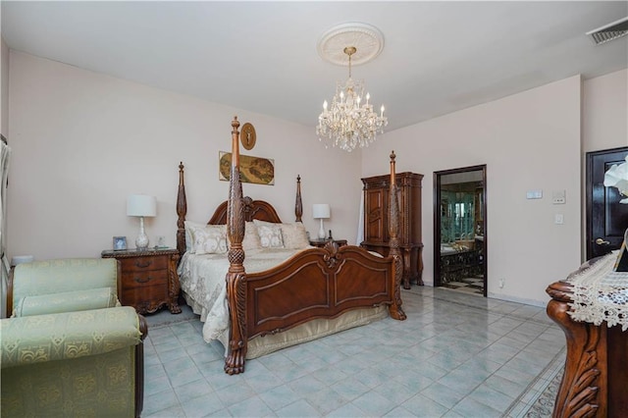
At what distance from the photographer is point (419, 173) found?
5.50 meters

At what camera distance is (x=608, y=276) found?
1.17 metres

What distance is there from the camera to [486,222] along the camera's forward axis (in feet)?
15.0

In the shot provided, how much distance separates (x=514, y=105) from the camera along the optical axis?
4.24 meters

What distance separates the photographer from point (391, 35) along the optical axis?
282cm

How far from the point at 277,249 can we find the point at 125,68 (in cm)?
289

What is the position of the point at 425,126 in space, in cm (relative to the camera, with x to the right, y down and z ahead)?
(203, -151, 542)

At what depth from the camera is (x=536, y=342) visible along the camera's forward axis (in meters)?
2.83

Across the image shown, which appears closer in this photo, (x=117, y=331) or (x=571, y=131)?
(x=117, y=331)

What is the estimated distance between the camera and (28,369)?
49.8 inches

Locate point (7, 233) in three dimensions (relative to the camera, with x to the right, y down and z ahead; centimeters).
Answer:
(-311, 24, 302)

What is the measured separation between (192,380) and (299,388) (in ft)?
2.64

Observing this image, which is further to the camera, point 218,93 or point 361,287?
point 218,93

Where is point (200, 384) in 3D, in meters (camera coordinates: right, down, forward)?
(-0.82, 1.26, 2.15)

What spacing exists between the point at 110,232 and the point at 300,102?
310 centimetres

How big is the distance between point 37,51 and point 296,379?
4.16 m

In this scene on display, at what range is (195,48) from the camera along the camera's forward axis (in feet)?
10.1

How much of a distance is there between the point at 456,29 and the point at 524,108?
7.07 feet

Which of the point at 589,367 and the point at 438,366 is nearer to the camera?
the point at 589,367

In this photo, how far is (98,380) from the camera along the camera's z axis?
1.38 metres

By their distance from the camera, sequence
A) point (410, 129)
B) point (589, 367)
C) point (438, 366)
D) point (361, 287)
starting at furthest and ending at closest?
point (410, 129)
point (361, 287)
point (438, 366)
point (589, 367)

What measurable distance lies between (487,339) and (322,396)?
1.89 meters

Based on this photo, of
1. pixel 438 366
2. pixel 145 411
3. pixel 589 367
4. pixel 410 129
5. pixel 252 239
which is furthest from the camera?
pixel 410 129
